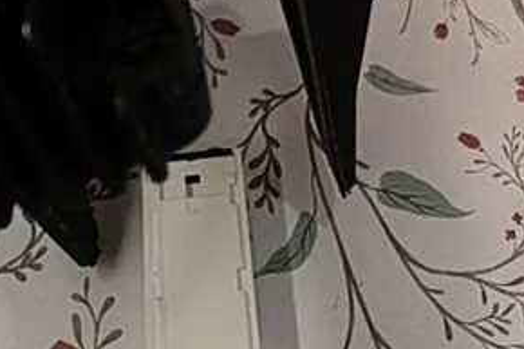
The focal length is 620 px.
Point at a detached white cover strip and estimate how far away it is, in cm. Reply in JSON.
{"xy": [199, 263], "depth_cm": 16.0}
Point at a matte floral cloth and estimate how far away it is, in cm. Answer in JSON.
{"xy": [479, 317], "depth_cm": 16.3}
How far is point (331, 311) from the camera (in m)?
0.17
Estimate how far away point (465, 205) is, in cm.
18.5
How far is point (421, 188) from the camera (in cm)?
18.9
